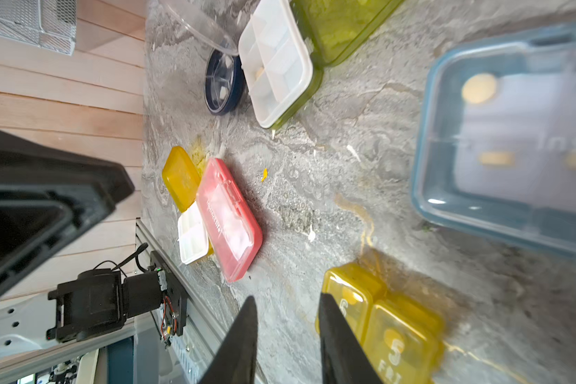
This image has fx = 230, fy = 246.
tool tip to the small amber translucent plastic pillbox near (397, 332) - 0.053 metres.
